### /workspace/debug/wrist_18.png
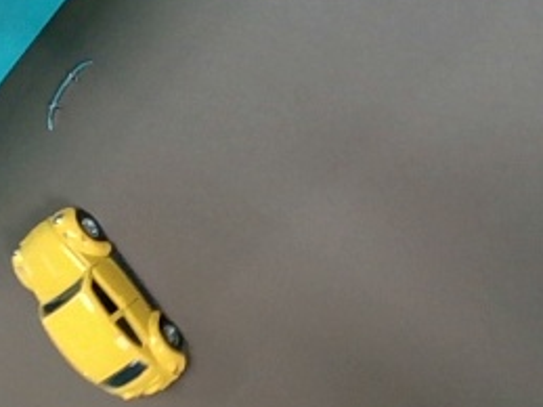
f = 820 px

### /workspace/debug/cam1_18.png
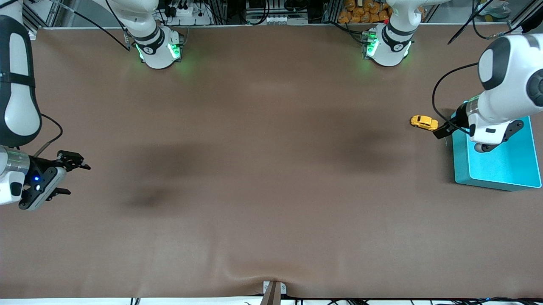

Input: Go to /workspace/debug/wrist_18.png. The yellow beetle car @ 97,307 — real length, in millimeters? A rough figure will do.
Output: 104 millimeters
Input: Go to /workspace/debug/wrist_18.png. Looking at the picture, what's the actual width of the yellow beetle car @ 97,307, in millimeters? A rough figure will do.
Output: 53 millimeters
